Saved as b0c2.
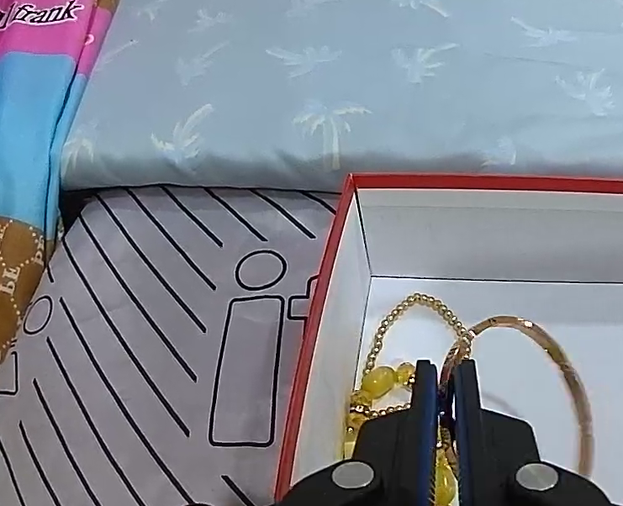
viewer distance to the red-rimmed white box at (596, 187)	180 mm
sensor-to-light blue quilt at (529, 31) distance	314 mm
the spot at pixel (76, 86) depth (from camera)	349 mm
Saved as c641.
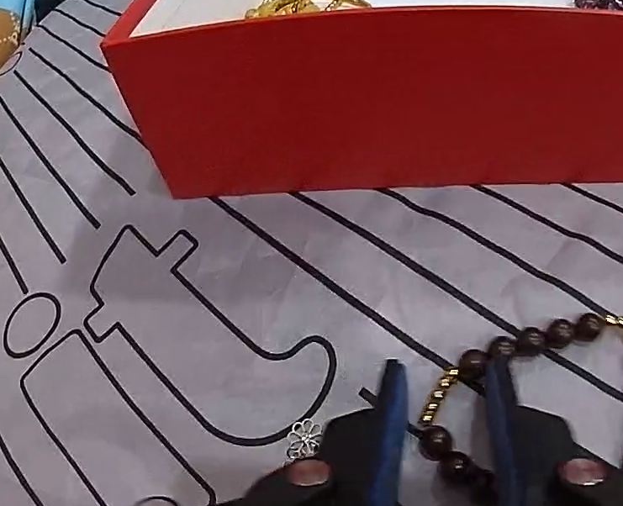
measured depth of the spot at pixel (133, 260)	170 mm
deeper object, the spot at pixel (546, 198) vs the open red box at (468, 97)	The spot at pixel (546, 198)
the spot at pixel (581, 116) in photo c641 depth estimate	127 mm
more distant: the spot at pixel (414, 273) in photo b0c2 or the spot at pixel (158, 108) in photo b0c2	The spot at pixel (158, 108) in photo b0c2
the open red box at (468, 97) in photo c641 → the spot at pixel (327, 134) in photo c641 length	42 mm
